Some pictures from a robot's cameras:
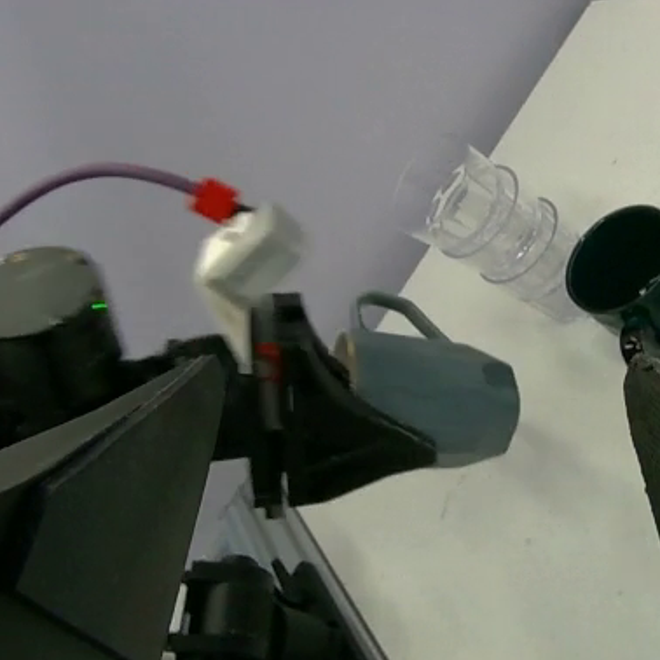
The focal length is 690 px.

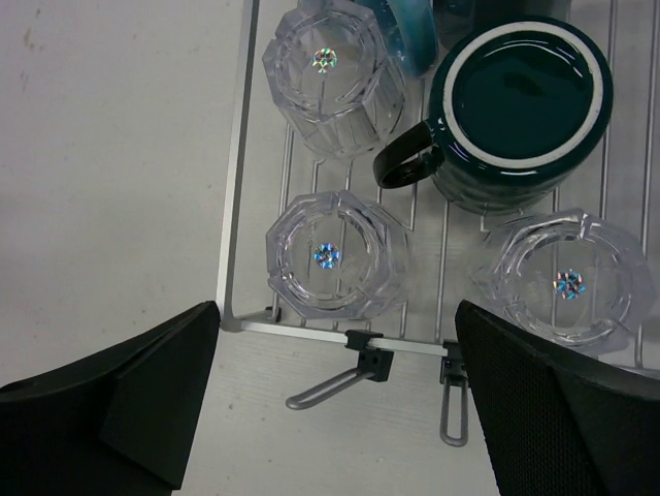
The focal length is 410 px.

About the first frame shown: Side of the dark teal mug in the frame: right.
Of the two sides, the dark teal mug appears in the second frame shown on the right.
